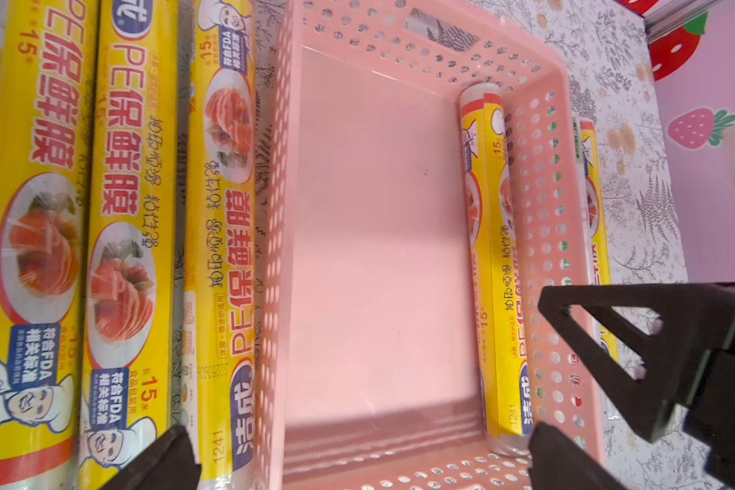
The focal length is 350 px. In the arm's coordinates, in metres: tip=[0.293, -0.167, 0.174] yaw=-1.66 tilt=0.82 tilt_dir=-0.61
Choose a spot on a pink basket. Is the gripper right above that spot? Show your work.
Pink basket: at (375, 458)
Spot straight below the gripper: (288, 388)
Offset right in the image ≈ 0.089 m
Offset up in the image ≈ -0.065 m
Image right, in the arm's axes = (cos(yaw), sin(yaw)) = (cos(-1.66), sin(-1.66)) = (-0.089, -0.996)
Image up, in the arm's axes = (-sin(yaw), cos(yaw)) = (0.996, -0.089)
Move = offset right · image right + offset up · image up = 0.089 · (-0.089, -0.996) + (-0.065) · (0.996, -0.089) = (-0.073, -0.083) m
Goal = tip + move = (0.293, -0.167) + (-0.073, -0.083) = (0.220, -0.250) m
Length of the move = √((-0.073)² + (-0.083)²) = 0.111 m
Lined up (within 0.02 m)? 0.111 ≥ 0.02, so no
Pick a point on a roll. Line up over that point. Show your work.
Roll: at (217, 377)
Spot straight below the gripper: (288, 388)
Offset right in the image ≈ -0.026 m
Offset up in the image ≈ 0.001 m
Image right, in the arm's axes = (cos(yaw), sin(yaw)) = (cos(-1.66), sin(-1.66)) = (-0.089, -0.996)
Image up, in the arm's axes = (-sin(yaw), cos(yaw)) = (0.996, -0.089)
Move = offset right · image right + offset up · image up = -0.026 · (-0.089, -0.996) + 0.001 · (0.996, -0.089) = (0.003, 0.026) m
Goal = tip + move = (0.293, -0.167) + (0.003, 0.026) = (0.296, -0.141) m
Length of the move = √(0.003² + 0.026²) = 0.026 m
Lined up to begin with (within 0.02 m)? 0.026 ≥ 0.02, so no
